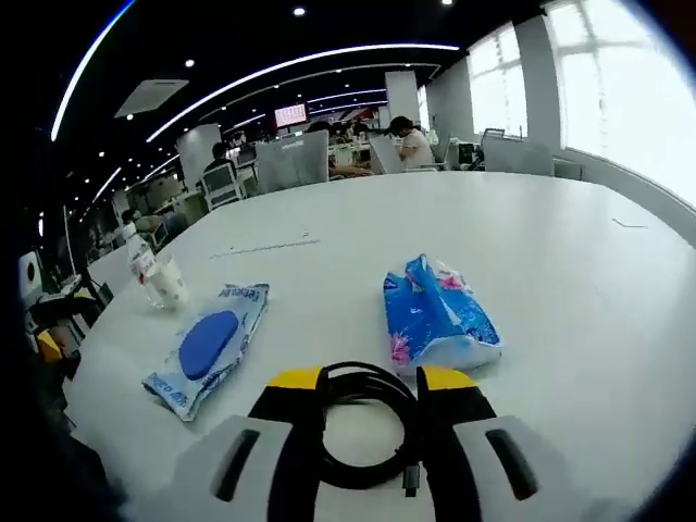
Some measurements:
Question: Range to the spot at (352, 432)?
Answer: Maybe 0.155 metres.

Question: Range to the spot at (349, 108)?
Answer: Maybe 4.940 metres.

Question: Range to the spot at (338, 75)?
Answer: Maybe 4.016 metres.

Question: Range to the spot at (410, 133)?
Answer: Maybe 2.179 metres.

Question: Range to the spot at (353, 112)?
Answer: Maybe 4.979 metres.

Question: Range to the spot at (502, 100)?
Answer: Maybe 2.248 metres.

